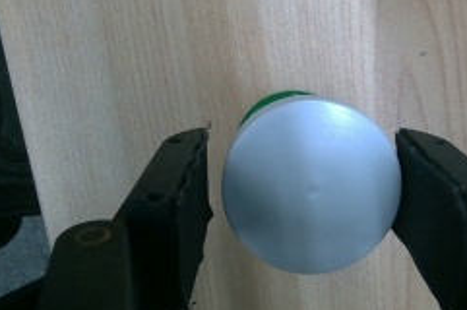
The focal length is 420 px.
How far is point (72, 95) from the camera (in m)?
0.143
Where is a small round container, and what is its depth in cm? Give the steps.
Location: (312, 177)
Edge pixels: (229, 153), (392, 218)
Apparent span = sqrt((392 - 229)^2 + (218 - 153)^2) = 175 px
Real span: about 3.7 cm
Depth = focal length * real span / apparent span = 420 * 3.7 / 175 = 8.9 cm
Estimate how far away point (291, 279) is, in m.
0.152
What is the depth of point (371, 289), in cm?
15.3
